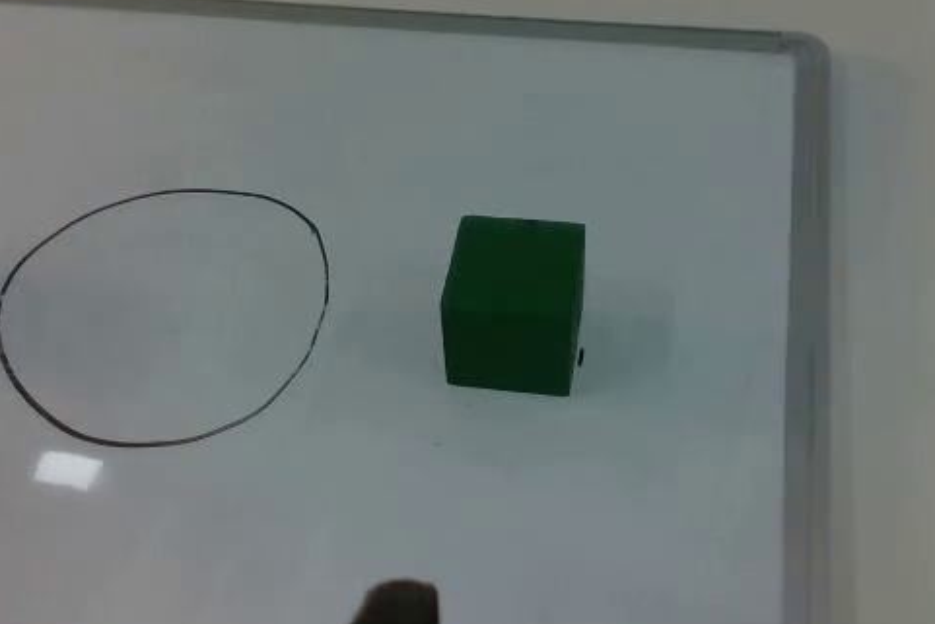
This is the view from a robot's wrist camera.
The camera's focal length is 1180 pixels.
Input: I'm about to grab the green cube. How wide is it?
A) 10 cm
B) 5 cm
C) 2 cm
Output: B
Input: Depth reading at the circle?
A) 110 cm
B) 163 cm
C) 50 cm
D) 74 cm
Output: C
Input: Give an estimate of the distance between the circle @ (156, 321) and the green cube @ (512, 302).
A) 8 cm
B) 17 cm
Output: B
